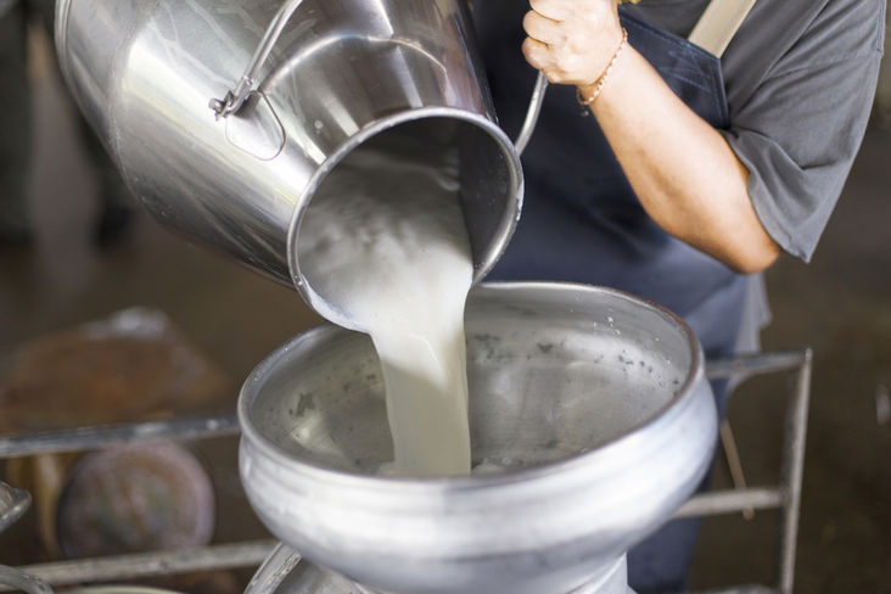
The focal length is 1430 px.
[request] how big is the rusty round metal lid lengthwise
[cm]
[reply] 22
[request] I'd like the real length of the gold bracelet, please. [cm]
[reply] 7
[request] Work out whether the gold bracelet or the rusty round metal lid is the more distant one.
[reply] rusty round metal lid
